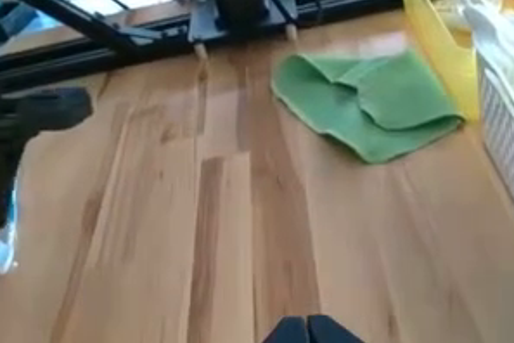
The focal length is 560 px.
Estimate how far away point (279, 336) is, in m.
0.093
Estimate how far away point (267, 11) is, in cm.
63.8
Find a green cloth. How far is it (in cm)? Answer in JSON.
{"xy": [371, 101], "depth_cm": 49.2}
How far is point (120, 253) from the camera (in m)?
0.434
